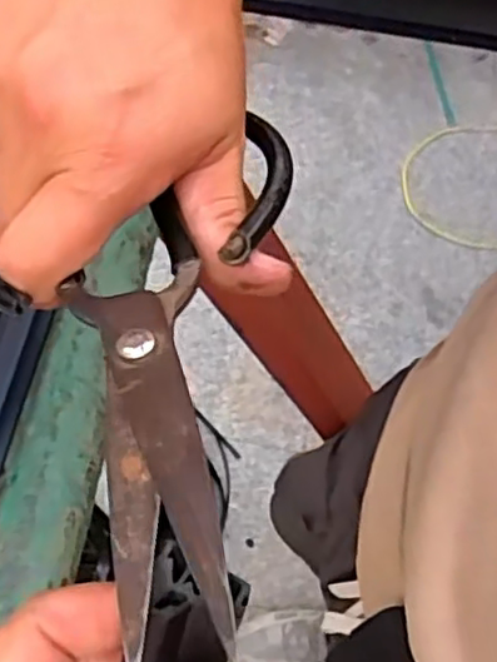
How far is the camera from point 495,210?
1.850 metres

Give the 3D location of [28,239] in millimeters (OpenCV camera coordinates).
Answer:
(-73, -30, 256)

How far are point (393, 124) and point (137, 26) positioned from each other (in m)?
1.836

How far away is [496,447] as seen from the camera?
0.350 metres

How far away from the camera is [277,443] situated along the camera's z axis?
1521mm

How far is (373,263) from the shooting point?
1.721 metres

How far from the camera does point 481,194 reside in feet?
6.132

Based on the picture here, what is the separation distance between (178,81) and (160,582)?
0.161m

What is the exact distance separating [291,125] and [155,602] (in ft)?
6.002

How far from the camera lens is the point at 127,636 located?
18.7 cm

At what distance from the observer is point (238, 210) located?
0.934 ft

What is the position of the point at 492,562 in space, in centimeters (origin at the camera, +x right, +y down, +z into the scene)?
(10.1, 9.9, 34.9)

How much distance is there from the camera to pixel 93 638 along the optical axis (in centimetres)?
21.5

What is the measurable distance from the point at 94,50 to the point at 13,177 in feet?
0.160

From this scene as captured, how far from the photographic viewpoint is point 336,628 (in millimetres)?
634

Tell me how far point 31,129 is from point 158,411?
0.103 m

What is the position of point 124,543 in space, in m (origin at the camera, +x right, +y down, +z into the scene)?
(-0.033, 0.056, 0.204)
